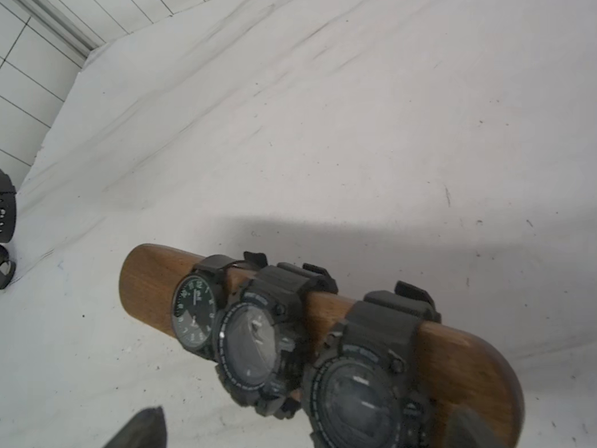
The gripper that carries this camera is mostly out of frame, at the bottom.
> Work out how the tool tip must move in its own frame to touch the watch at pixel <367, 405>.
Right 2.0 cm, down 2.1 cm and forward 2.3 cm
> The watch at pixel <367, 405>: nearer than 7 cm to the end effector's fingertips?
Yes
